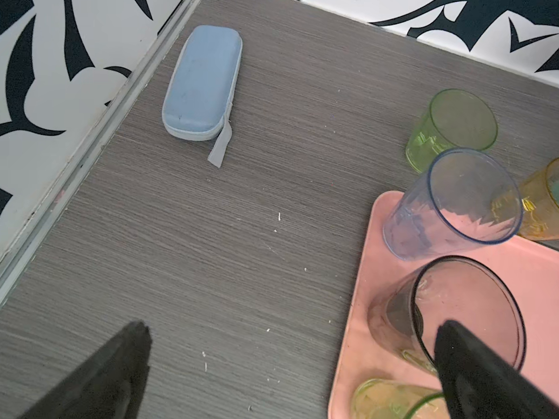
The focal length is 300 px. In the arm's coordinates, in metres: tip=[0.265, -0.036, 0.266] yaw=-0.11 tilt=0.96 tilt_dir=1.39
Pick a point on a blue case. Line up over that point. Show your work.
Blue case: at (200, 92)
Where the gripper would land: (262, 341)
Gap right in the image ~ -0.092 m
Gap up in the image ~ 0.272 m
Image right, in the arm's axes = (cos(yaw), sin(yaw)) = (cos(-0.11), sin(-0.11)) = (0.994, -0.110)
Image up, in the arm's axes = (-sin(yaw), cos(yaw)) = (0.110, 0.994)
Move = gap right * image right + gap up * image up = -0.092 * (0.994, -0.110) + 0.272 * (0.110, 0.994) = (-0.062, 0.280) m
Goal = tip + move = (0.265, -0.036) + (-0.062, 0.280) = (0.203, 0.244) m
Length of the move = sqrt((-0.062)**2 + 0.280**2) = 0.287 m
Lined up before the move (within 0.02 m)? 0.287 >= 0.02, so no
